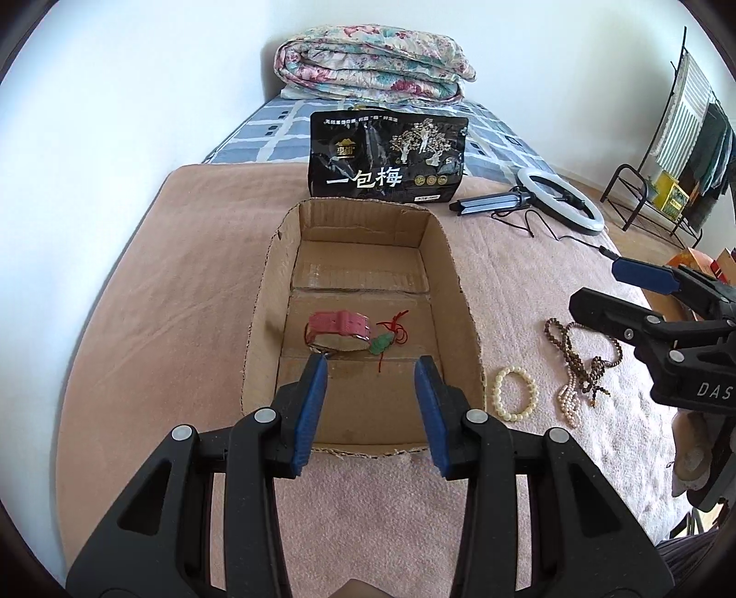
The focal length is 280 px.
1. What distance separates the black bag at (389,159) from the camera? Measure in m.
Around 0.369 meters.
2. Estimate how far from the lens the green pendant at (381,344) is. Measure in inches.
Maybe 10.6 inches.
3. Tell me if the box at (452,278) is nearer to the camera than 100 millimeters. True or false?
false
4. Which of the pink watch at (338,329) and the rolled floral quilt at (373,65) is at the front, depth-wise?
The pink watch is nearer.
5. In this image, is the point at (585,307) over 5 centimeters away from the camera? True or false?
true
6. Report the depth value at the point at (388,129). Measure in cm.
Somewhere near 33.6 centimeters.
